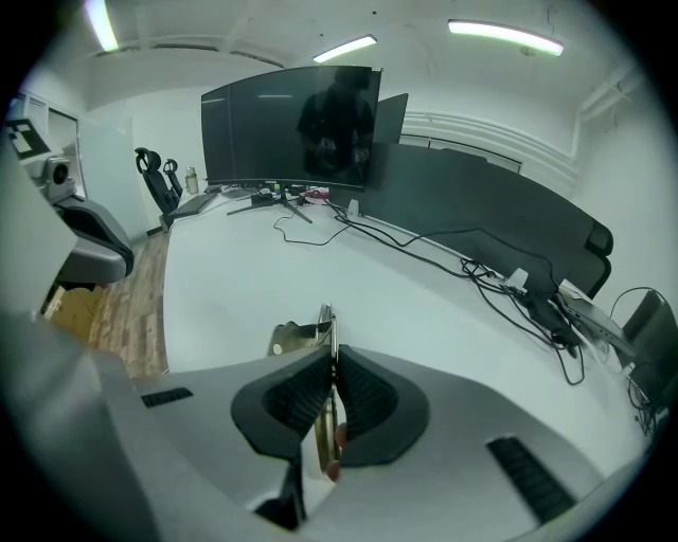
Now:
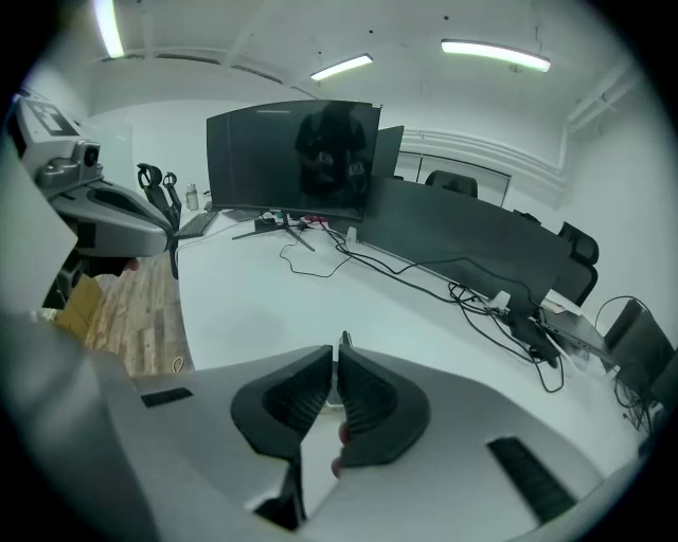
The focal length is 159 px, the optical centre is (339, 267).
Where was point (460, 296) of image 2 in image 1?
[474, 272]
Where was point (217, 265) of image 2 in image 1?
[208, 238]
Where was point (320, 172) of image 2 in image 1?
[318, 137]
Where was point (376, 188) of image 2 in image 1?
[379, 156]
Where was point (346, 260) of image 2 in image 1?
[345, 229]
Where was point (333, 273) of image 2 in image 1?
[329, 241]
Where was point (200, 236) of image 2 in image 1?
[196, 214]
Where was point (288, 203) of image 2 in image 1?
[285, 175]
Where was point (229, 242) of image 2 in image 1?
[224, 218]
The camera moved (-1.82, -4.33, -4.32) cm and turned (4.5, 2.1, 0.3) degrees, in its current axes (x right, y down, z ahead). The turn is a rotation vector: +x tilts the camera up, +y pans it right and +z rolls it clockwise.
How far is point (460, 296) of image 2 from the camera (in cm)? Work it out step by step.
Same point in image 1: (474, 272)
Lens distortion: too large to triangulate
Estimated depth ≈ 37.4 cm
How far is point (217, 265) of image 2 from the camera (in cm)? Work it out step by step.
Same point in image 1: (208, 238)
Lens distortion: too large to triangulate
Estimated depth ≈ 39.8 cm
